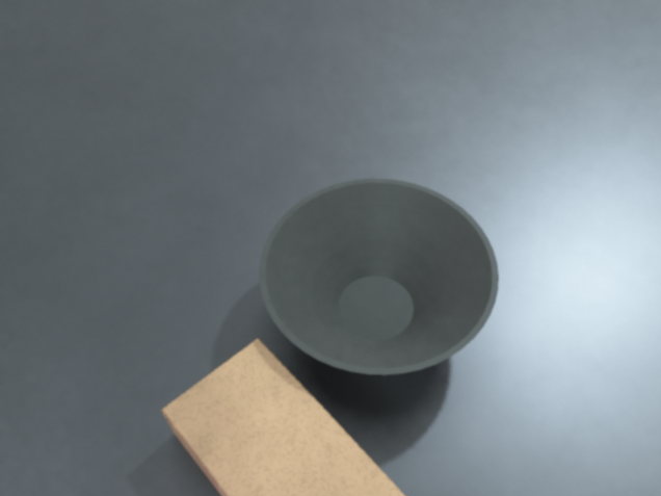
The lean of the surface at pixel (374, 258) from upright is 43°.
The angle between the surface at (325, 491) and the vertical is 90°.
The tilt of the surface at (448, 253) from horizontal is 47°.
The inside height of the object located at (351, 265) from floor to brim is 4 cm.
